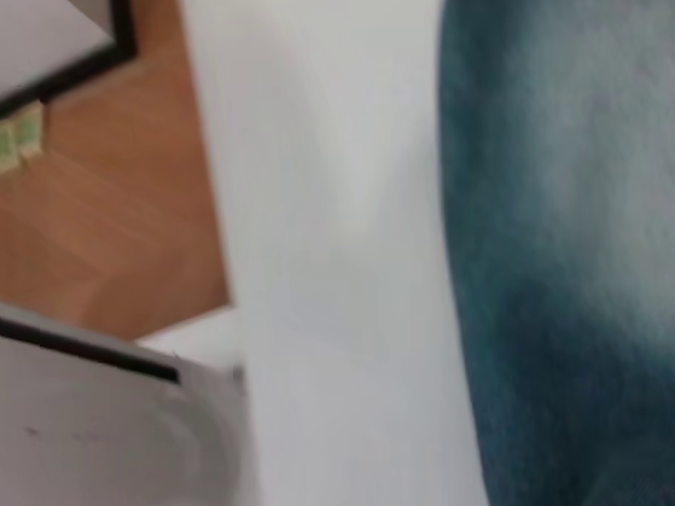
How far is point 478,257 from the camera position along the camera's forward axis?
26.3 cm

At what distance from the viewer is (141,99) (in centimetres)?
137.9

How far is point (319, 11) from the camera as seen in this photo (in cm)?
32.1

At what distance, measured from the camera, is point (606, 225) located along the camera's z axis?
0.249 meters

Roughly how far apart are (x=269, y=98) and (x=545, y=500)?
0.196 metres

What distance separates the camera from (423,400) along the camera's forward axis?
0.260 m

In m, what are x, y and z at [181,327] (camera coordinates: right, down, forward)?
(-0.185, 0.089, 0.877)

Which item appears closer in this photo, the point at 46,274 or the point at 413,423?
the point at 413,423

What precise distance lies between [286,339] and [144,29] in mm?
1278

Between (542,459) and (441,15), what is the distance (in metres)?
0.175

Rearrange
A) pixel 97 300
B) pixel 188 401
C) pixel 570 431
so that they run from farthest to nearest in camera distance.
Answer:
pixel 97 300 > pixel 188 401 > pixel 570 431

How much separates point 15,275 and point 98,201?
21.4cm

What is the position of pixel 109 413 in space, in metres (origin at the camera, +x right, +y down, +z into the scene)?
(-0.180, 0.127, 0.585)

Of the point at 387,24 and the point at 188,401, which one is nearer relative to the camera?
the point at 387,24

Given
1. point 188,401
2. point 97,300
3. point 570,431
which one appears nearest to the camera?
point 570,431

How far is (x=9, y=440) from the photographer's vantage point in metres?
0.481

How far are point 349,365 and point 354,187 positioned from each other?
0.071m

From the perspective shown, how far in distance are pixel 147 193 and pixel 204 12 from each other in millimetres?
999

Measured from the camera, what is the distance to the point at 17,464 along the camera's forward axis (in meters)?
0.480

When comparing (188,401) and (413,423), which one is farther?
(188,401)

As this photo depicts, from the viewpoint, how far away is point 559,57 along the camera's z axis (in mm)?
269

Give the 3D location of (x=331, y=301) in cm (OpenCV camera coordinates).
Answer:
(-0.2, 1.9, 28.4)

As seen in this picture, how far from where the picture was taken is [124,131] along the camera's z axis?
4.503 ft
